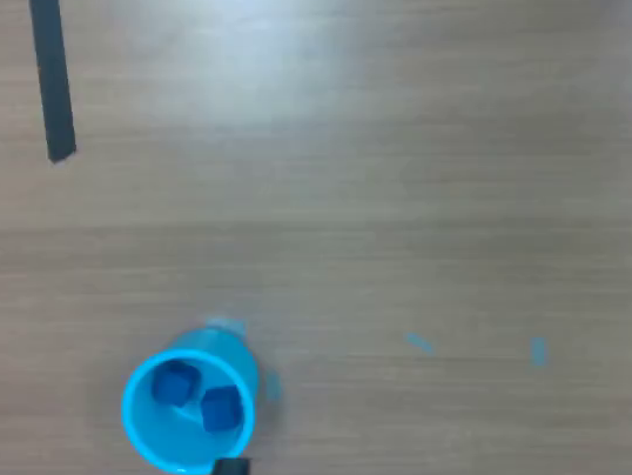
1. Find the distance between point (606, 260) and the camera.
Point (606, 260) sits about 55.9 cm away.
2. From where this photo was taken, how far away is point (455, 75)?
It's about 53.8 cm away.
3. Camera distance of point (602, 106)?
I'd say 53.5 cm.
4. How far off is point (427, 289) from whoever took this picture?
The camera is 57.5 cm from point (427, 289).
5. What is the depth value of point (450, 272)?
Somewhere near 57.0 cm.
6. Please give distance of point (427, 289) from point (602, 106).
The distance is about 18.9 cm.
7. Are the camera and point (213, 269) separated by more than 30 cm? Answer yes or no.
yes
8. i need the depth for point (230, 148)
Close to 56.3 cm.
